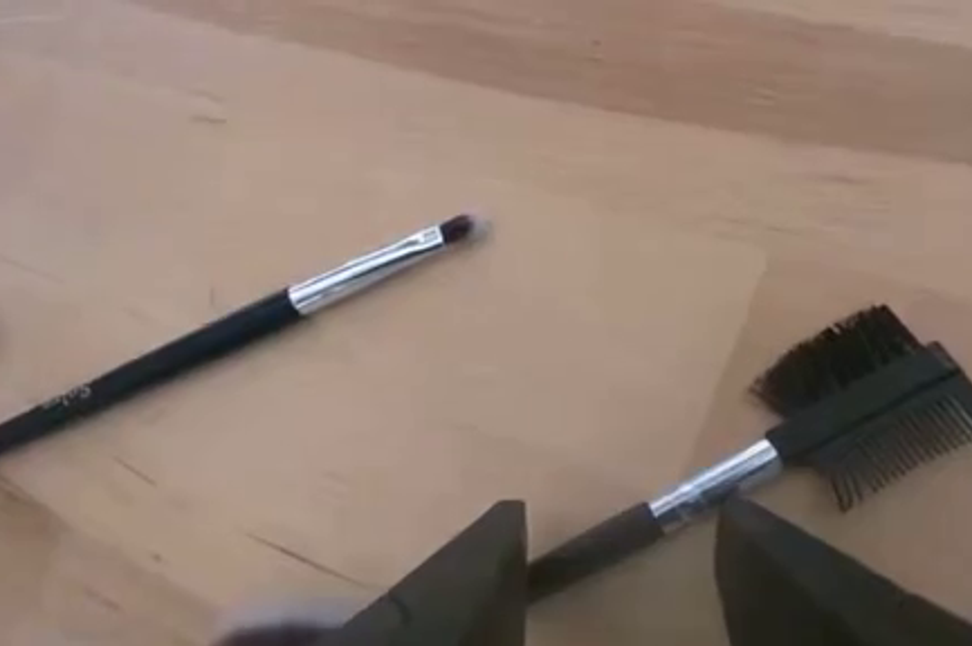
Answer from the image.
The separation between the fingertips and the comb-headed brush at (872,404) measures 40 millimeters.
